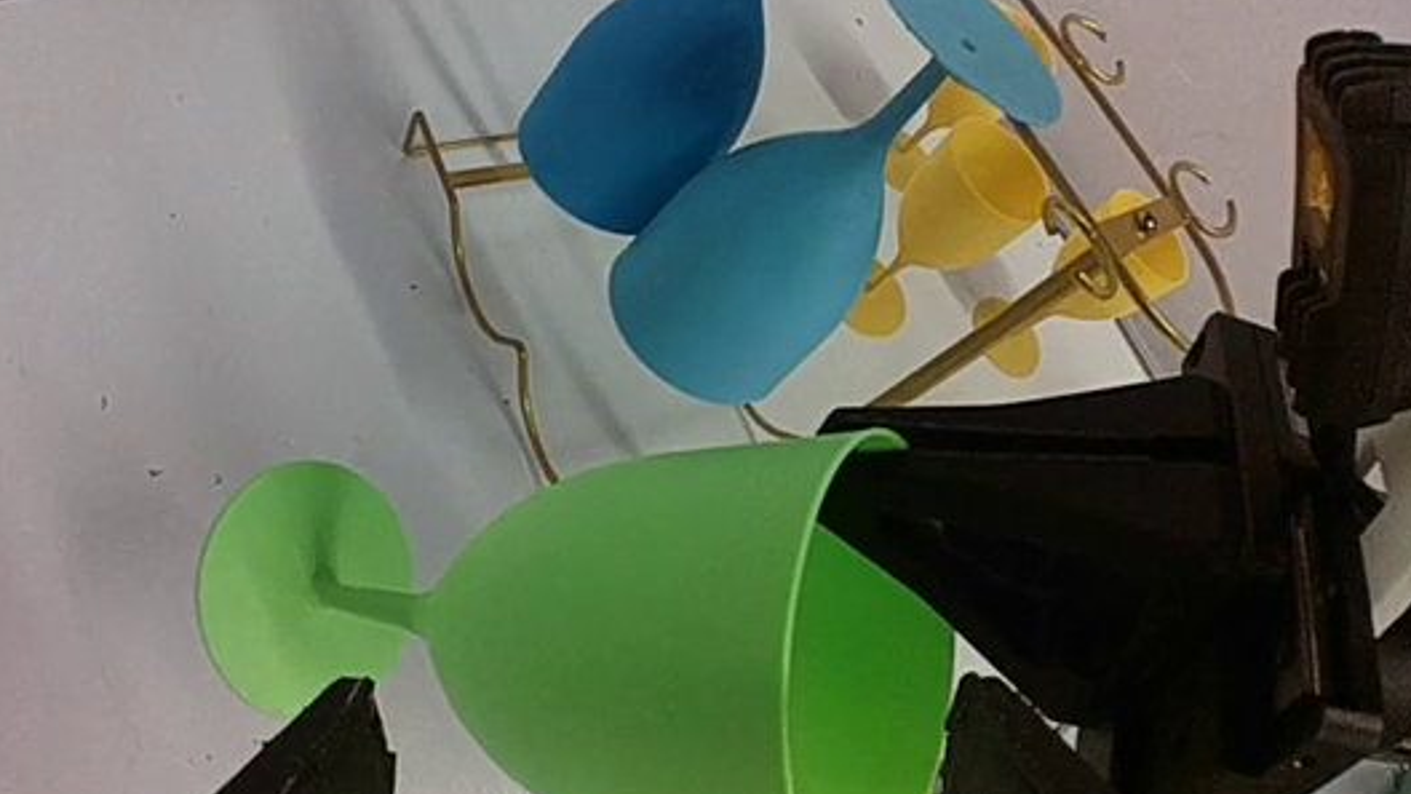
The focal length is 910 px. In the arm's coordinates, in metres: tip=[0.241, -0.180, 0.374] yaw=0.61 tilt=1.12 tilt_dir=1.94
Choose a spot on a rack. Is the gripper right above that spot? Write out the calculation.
Rack: pixel (1094, 271)
Where the gripper would land: (512, 760)
Gap right in the image ~ 0.187 m
Gap up in the image ~ 0.155 m
Image right, in the arm's axes = (cos(yaw), sin(yaw)) = (cos(0.61), sin(0.61)) = (0.820, 0.573)
Image up, in the arm's axes = (-sin(yaw), cos(yaw)) = (-0.573, 0.820)
Move = gap right * image right + gap up * image up = 0.187 * (0.820, 0.573) + 0.155 * (-0.573, 0.820) = (0.065, 0.234) m
Goal = tip + move = (0.241, -0.180) + (0.065, 0.234) = (0.306, 0.054) m
Distance to move = sqrt(0.065**2 + 0.234**2) = 0.243 m
Lined up (within 0.02 m)? 0.243 >= 0.02, so no
